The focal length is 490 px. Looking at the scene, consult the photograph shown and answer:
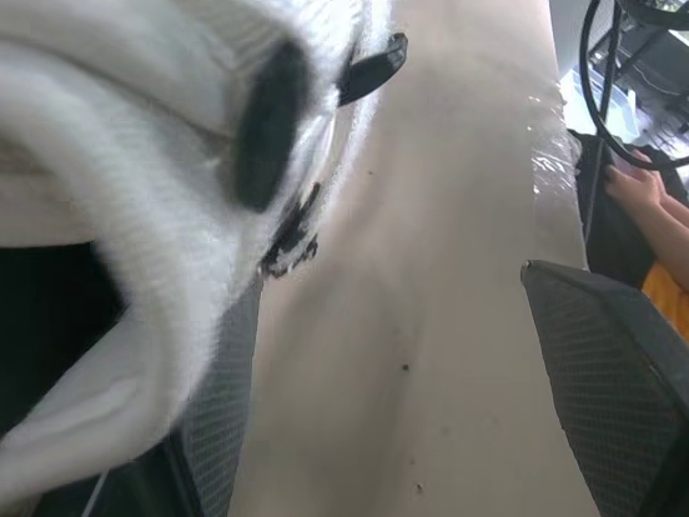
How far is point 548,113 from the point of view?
27.5 cm

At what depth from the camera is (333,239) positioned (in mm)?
131

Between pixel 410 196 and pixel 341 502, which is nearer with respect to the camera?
pixel 341 502

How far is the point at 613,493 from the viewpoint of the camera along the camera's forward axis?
6.6 cm

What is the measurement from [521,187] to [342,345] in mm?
127

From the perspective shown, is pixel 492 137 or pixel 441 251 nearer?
pixel 441 251

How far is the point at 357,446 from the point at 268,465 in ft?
0.065

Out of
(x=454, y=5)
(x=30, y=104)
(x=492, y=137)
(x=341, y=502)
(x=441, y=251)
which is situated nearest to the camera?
(x=30, y=104)

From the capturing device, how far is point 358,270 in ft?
0.420

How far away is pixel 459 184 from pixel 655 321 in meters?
0.119

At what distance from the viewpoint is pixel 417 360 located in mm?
116

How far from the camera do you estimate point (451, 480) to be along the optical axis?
0.323ft

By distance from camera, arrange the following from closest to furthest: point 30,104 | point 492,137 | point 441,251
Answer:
point 30,104, point 441,251, point 492,137

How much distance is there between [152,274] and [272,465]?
1.58 inches

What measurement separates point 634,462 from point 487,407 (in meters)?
0.054

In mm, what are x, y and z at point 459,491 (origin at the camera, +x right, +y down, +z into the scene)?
(23, 47, 97)

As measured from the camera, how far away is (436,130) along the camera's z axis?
19.9cm

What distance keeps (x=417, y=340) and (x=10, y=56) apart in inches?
3.82

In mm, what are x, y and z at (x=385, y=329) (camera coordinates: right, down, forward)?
(10, 17, 119)

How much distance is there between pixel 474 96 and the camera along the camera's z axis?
0.242m

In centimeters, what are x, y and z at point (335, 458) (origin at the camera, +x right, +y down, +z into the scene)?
(-0.2, 3.7, 9.1)

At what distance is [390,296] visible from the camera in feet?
0.415
